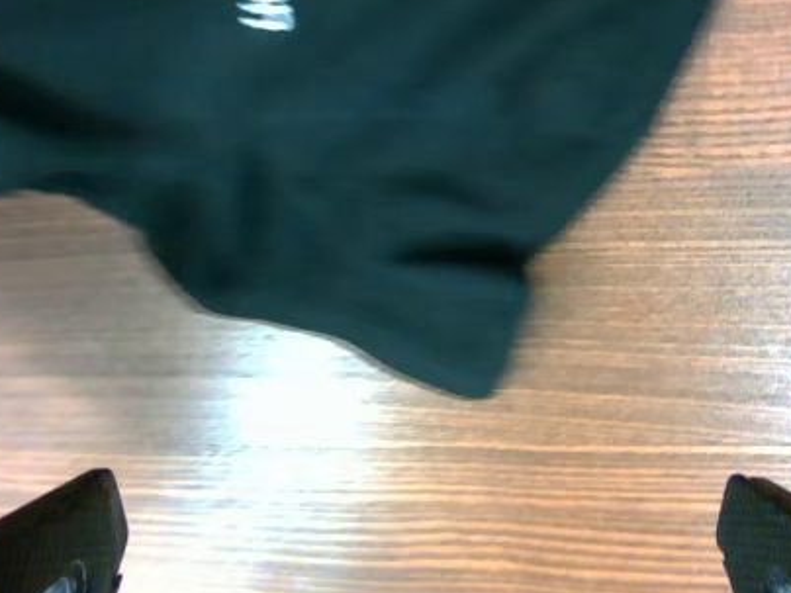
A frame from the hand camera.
Lateral offset, tool tip to the black garment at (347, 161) in cm? Digits only. Count right as positive.

-3

How much further along its pointing direction must the tool tip go to reach the level of the black garment in cm? Digits only.

17

